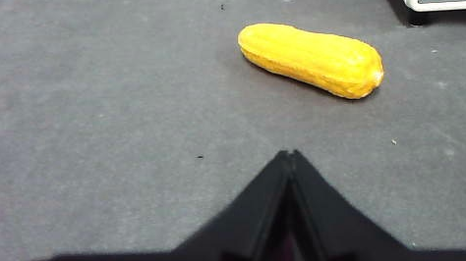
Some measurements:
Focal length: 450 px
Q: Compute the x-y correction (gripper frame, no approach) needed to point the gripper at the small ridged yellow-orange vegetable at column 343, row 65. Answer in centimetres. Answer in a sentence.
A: The gripper should go 4.0 centimetres to the right and 3.8 centimetres down.
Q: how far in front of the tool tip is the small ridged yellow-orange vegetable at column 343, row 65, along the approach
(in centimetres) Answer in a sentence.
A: The gripper's remaining advance to be level with the small ridged yellow-orange vegetable at column 343, row 65 is 20.6 centimetres.
